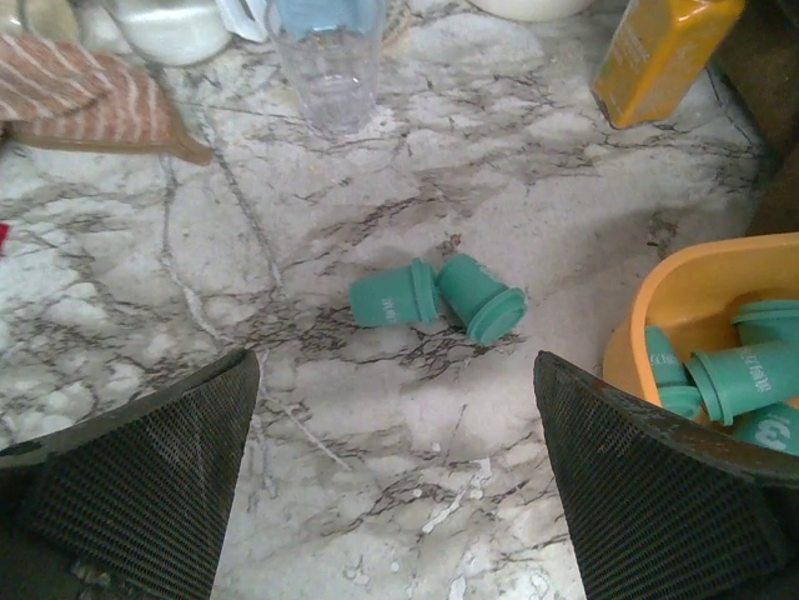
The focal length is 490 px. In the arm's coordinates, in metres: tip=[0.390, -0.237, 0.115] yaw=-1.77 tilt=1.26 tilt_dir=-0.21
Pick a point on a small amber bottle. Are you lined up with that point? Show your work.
Small amber bottle: at (664, 43)
Going straight down, the gripper lands at: (385, 416)
Gap right in the image ≈ 0.148 m
Gap up in the image ≈ 0.181 m
Image right, in the arm's axes = (cos(yaw), sin(yaw)) = (cos(-1.77), sin(-1.77)) = (-0.198, -0.980)
Image up, in the arm's axes = (-sin(yaw), cos(yaw)) = (0.980, -0.198)
Move = gap right × image right + gap up × image up = 0.148 × (-0.198, -0.980) + 0.181 × (0.980, -0.198) = (0.148, -0.181) m
Goal = tip + move = (0.390, -0.237) + (0.148, -0.181) = (0.538, -0.418) m
Length of the move = √(0.148² + (-0.181)²) = 0.234 m
Lined up (within 0.02 m)? 0.234 ≥ 0.02, so no
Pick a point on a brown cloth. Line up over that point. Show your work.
Brown cloth: at (68, 99)
Going straight down, the gripper lands at: (385, 416)
Gap right in the image ≈ -0.193 m
Gap up in the image ≈ 0.186 m
Image right, in the arm's axes = (cos(yaw), sin(yaw)) = (cos(-1.77), sin(-1.77)) = (-0.198, -0.980)
Image up, in the arm's axes = (-sin(yaw), cos(yaw)) = (0.980, -0.198)
Move = gap right × image right + gap up × image up = -0.193 × (-0.198, -0.980) + 0.186 × (0.980, -0.198) = (0.220, 0.152) m
Goal = tip + move = (0.390, -0.237) + (0.220, 0.152) = (0.610, -0.085) m
Length of the move = √(0.220² + 0.152²) = 0.267 m
Already lined up (within 0.02 m)? 0.267 ≥ 0.02, so no
